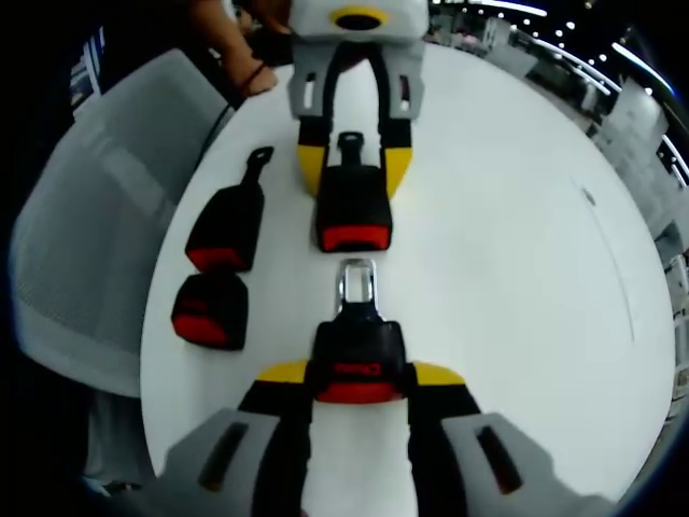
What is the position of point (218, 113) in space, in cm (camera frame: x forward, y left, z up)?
(27.6, 22.9, 25.8)

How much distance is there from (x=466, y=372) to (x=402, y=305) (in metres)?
0.065

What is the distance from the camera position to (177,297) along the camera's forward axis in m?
0.117

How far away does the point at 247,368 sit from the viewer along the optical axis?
4.95 inches

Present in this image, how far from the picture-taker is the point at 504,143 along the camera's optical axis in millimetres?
253

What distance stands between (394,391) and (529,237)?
0.627 feet

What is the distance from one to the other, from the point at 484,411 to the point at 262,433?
0.458ft

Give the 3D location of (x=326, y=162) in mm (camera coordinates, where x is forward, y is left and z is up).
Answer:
(167, 20, 81)

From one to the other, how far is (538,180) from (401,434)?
335 mm

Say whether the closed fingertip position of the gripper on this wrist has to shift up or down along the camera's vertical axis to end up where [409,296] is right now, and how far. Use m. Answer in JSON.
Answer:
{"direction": "up", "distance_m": 0.040}

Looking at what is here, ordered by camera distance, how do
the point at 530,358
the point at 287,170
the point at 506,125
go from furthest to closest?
the point at 506,125
the point at 287,170
the point at 530,358

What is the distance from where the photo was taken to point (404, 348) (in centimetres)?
11.7

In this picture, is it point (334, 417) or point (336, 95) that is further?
point (336, 95)

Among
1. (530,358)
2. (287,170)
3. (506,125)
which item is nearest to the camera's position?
(530,358)

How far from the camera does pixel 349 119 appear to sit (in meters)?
0.257

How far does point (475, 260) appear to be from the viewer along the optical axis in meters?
0.161

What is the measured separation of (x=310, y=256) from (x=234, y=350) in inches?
3.35

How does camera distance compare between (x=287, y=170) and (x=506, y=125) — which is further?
(x=506, y=125)

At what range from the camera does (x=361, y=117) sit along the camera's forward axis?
0.259 meters

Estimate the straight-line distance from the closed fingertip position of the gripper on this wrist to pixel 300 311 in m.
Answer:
0.052

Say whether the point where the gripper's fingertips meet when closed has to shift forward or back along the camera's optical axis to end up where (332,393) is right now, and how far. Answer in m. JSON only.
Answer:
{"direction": "back", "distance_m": 0.023}

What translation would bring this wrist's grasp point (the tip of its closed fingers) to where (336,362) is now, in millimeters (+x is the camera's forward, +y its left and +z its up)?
(-18, 12, 12)

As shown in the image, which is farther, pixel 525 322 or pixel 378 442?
pixel 525 322

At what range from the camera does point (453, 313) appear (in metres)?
0.142

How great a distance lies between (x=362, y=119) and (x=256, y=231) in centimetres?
21.1

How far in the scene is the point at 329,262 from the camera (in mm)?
160

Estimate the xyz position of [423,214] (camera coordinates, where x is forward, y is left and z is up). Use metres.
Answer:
(0.180, -0.060, 0.041)
